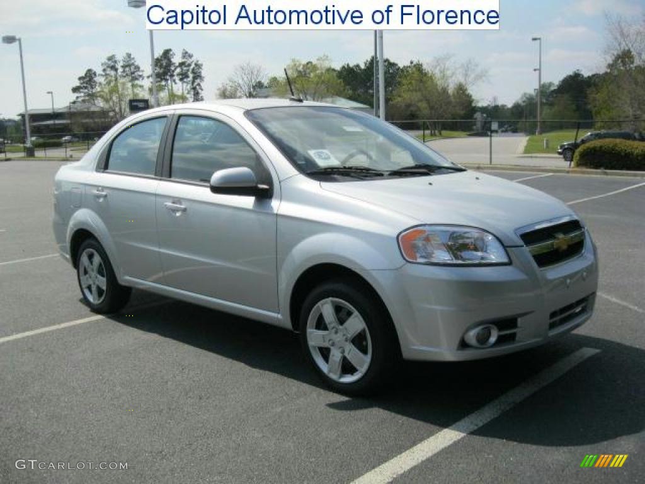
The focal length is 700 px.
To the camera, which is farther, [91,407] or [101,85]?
[101,85]

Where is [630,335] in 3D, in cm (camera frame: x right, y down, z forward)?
(225, 68, 514)

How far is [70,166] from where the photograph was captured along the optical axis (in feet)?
21.3

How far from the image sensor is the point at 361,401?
4.09 meters

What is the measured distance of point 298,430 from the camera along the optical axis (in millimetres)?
3736

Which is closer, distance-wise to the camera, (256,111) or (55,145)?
(256,111)

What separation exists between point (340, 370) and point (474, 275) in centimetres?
104

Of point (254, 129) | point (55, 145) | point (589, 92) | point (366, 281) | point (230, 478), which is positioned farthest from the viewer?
point (55, 145)

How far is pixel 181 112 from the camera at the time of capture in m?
5.35

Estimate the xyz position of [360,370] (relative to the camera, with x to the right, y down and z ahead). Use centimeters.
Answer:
(22, 74, 405)

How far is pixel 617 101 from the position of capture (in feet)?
122

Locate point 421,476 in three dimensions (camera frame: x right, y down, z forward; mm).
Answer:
(452, 1069, 3207)

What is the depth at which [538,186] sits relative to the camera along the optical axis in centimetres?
1747

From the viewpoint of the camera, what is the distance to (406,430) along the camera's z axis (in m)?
3.69

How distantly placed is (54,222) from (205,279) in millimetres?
2358

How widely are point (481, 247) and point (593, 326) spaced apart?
2.13 m

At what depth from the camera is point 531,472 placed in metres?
3.20

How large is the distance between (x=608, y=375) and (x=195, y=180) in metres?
3.03

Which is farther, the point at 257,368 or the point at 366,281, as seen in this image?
the point at 257,368

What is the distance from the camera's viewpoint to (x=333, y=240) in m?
4.04

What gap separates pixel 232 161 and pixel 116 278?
5.69 ft

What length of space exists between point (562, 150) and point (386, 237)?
3127cm

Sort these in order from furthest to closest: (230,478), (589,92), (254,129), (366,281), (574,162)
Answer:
(589,92) > (574,162) > (254,129) > (366,281) > (230,478)
